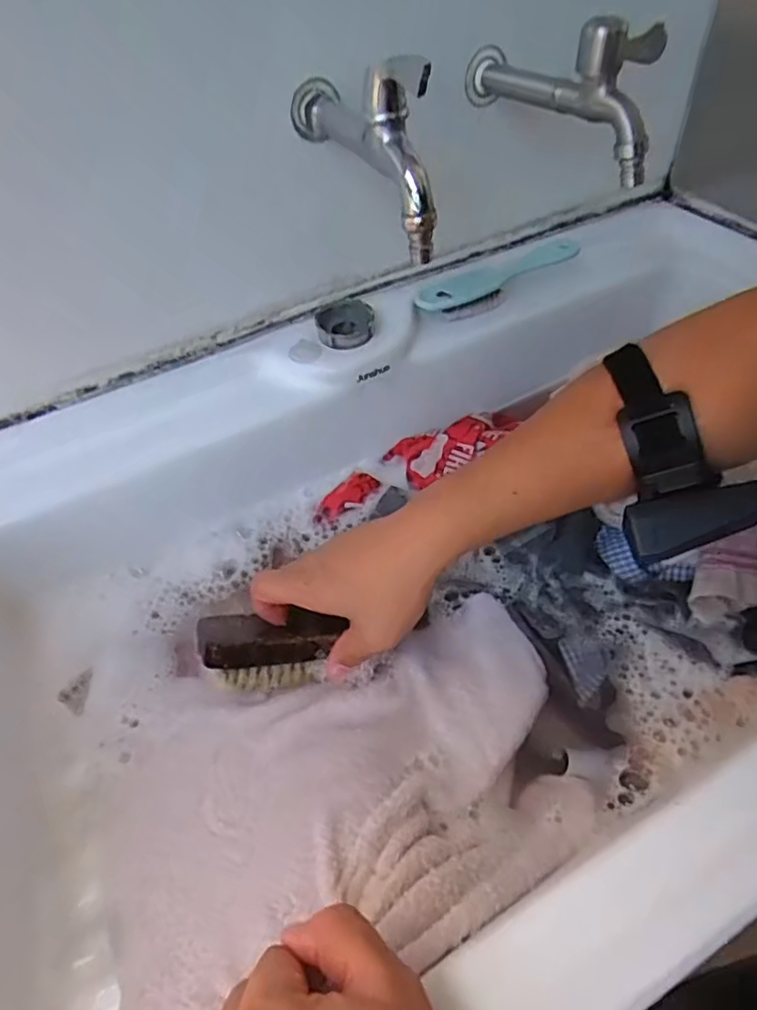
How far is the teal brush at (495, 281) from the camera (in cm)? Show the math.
Opposite edges: (415, 307), (580, 250)
Physical span across the line of sight ≈ 16.5 cm
Apparent span = sqrt((580 - 415)^2 + (307 - 250)^2) = 175 px
Focal length ≈ 610 px
Depth = focal length * physical span / apparent span = 610 * 16.5 / 175 = 57.5 cm
